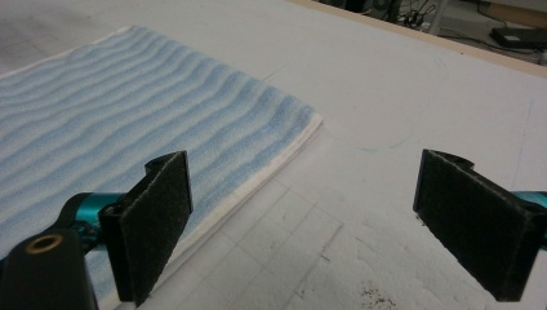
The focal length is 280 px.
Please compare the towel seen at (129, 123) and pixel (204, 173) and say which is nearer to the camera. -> Pixel (204, 173).
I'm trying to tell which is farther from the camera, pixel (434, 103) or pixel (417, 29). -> Pixel (417, 29).
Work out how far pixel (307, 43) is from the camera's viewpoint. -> 31.4 cm.
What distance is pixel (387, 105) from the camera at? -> 23.8 cm.
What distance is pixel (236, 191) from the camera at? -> 17.7 cm.
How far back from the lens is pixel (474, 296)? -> 13.6 cm.
